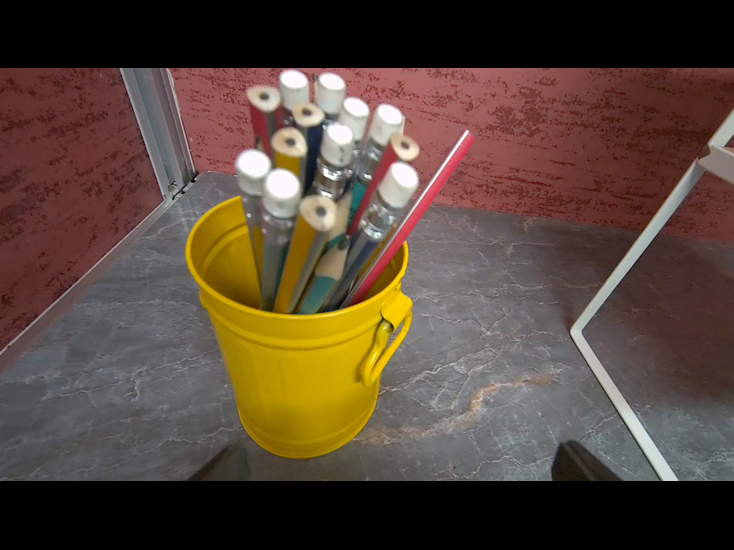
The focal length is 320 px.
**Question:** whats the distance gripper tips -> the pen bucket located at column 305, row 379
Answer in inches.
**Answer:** 2.4 inches

